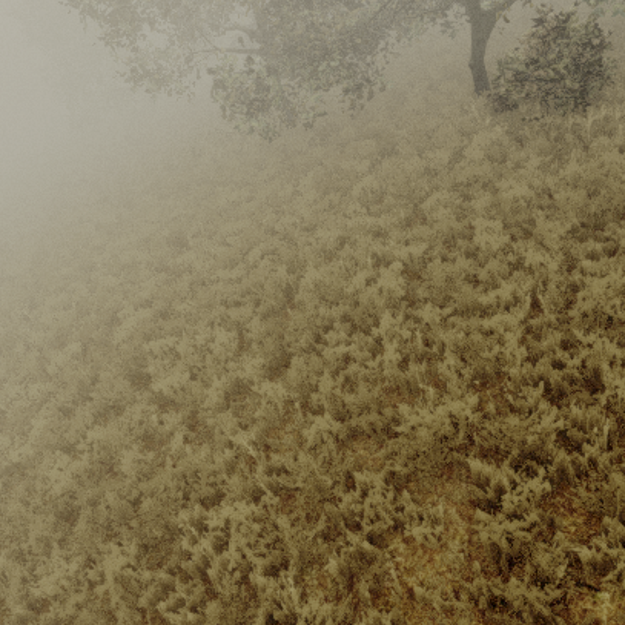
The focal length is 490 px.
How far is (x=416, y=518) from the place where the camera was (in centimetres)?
526

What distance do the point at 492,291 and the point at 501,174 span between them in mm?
5018

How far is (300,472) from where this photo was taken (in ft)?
20.1

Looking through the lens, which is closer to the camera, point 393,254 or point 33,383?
point 393,254

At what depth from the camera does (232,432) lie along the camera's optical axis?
6961 mm

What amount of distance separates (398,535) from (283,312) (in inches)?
189

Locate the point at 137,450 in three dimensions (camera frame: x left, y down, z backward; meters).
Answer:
(2.50, 1.91, -7.17)

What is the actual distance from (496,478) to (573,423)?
1.10 metres

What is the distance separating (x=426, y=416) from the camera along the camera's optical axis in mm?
5659

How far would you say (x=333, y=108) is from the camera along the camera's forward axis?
19.6m

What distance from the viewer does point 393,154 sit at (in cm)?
1339

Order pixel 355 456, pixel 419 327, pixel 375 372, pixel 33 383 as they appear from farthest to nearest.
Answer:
pixel 33 383 → pixel 419 327 → pixel 375 372 → pixel 355 456

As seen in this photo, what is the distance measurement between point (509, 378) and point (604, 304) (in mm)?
1445

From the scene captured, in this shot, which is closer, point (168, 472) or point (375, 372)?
point (168, 472)

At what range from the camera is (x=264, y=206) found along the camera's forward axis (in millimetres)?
13472

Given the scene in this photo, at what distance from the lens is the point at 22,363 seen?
999cm

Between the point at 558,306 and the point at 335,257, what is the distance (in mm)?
4527

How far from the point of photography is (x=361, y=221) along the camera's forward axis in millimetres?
10462

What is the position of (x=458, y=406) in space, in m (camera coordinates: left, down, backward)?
(-1.57, 0.97, -5.67)

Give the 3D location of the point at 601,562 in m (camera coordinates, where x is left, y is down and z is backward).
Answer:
(-2.39, 2.03, -4.61)

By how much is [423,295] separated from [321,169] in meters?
7.78

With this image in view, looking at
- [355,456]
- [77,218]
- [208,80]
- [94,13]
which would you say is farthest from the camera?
[208,80]

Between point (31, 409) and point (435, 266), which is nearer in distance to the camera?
point (435, 266)
